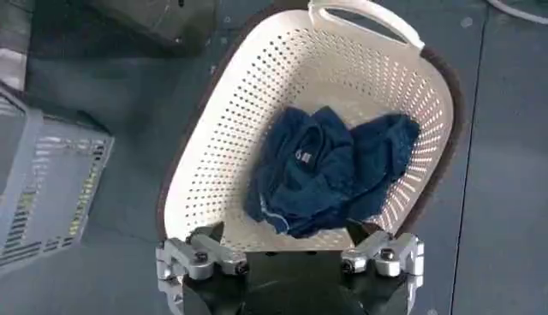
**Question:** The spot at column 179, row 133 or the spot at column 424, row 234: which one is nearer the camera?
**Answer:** the spot at column 424, row 234

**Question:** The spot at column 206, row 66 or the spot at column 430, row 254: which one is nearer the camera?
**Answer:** the spot at column 430, row 254

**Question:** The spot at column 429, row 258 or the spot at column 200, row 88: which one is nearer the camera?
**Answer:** the spot at column 429, row 258

